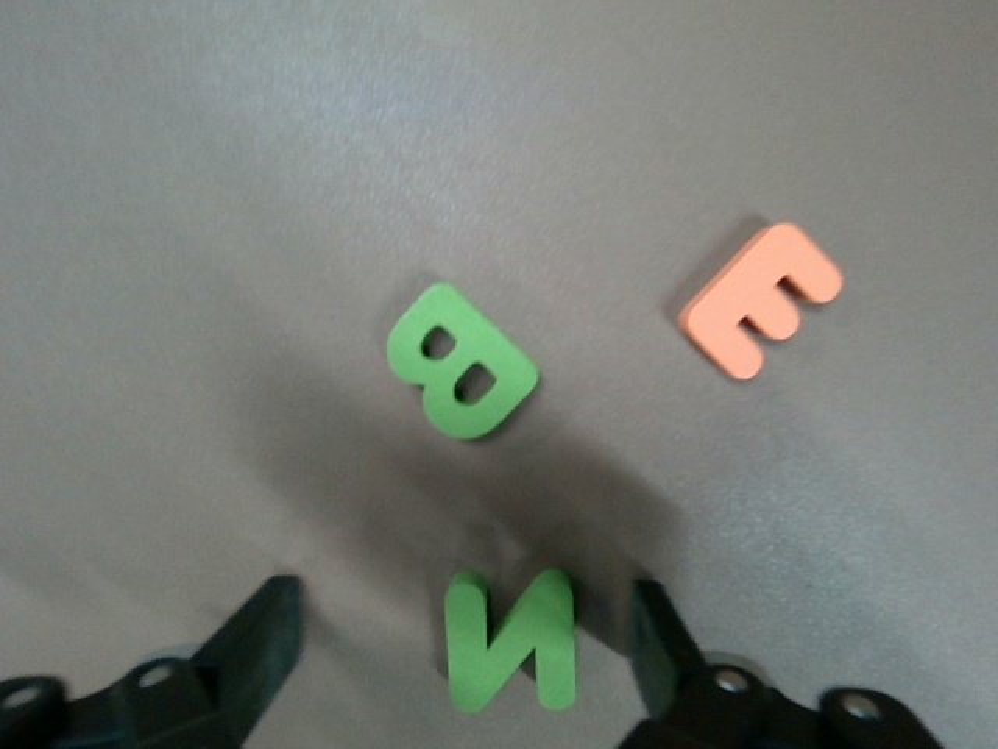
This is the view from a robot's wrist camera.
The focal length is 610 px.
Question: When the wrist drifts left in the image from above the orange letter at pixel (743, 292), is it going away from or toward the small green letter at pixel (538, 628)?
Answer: Toward.

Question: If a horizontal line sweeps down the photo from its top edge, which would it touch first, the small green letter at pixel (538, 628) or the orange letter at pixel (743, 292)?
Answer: The orange letter.

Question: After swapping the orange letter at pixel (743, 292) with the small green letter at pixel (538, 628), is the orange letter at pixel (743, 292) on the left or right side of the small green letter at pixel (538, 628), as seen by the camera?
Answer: Left.

